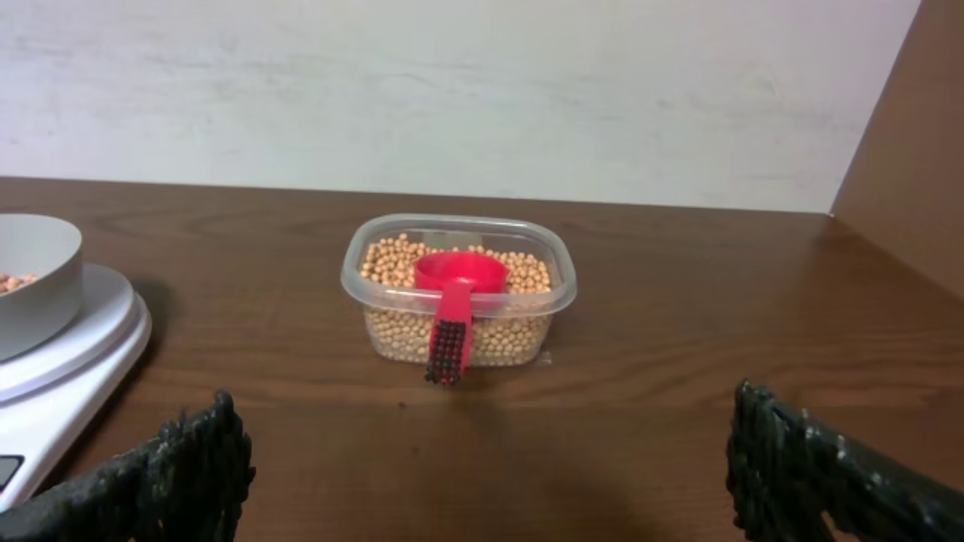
is the bowl at (41,240) more right than the gripper fingers
Yes or no?

no

Along the line the hand is pointing, how far ahead of the fingertips does the bowl at (41,240) lie? Answer in a sentence.

That'd be 0.226 metres.

